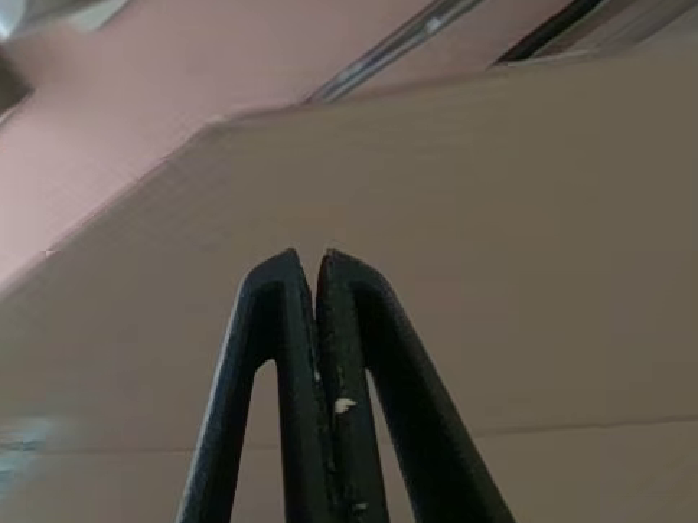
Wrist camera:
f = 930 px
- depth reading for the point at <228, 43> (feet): 4.5
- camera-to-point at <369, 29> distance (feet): 4.5
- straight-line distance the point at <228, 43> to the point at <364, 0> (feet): 0.7
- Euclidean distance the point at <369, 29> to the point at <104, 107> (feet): 1.4
